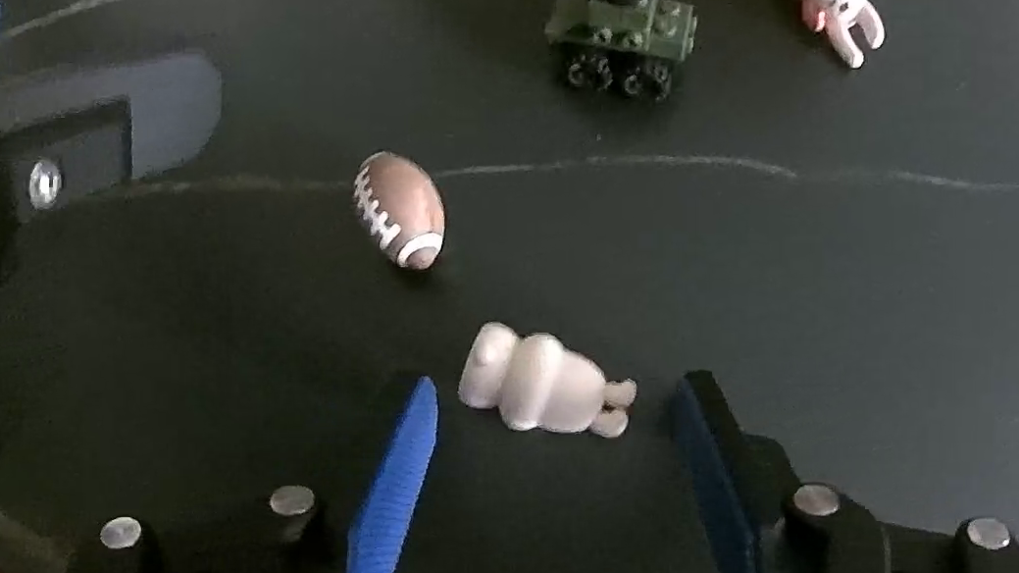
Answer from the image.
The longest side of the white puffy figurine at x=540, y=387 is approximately 35 mm.
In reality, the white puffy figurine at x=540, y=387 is 17 mm wide.
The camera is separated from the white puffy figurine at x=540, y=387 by 113 mm.
